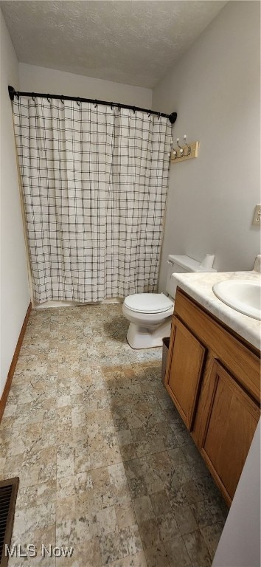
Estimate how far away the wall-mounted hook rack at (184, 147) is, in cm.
194.6
